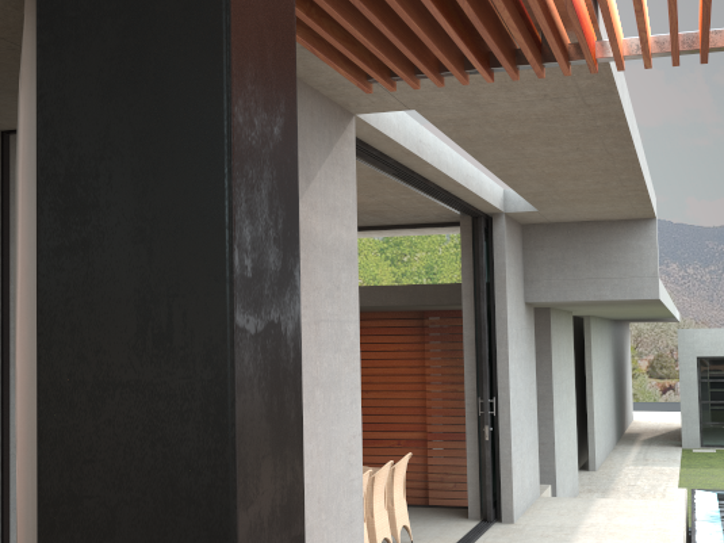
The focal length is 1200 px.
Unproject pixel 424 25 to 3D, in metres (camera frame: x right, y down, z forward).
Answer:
(0.23, -0.93, 4.52)

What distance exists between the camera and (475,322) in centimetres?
1307

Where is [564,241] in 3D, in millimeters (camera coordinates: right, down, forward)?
(2340, -350, 14210)

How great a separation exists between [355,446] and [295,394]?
20.3ft

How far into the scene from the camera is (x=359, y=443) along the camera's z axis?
22.8 ft

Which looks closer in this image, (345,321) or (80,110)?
(80,110)

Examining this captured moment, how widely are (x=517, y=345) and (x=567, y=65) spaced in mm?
8607

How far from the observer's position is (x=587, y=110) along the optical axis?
723 centimetres

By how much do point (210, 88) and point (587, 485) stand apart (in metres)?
21.2

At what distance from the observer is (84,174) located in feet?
2.22

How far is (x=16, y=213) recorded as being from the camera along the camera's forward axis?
4292mm

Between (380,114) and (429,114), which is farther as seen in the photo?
(380,114)

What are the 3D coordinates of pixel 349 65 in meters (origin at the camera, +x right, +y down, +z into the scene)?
(-0.05, -0.89, 5.19)

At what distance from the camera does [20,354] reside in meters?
4.29

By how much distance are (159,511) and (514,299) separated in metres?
13.0

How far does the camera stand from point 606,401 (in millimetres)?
27277

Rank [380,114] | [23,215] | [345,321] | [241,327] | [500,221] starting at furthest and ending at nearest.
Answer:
[500,221] > [380,114] > [345,321] > [23,215] > [241,327]

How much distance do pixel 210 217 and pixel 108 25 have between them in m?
0.13

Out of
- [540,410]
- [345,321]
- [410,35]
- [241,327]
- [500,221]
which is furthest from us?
[540,410]

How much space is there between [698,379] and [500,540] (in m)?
18.5

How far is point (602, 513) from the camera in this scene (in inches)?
531

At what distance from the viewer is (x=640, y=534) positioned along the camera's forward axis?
39.7ft

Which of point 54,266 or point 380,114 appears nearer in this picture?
point 54,266
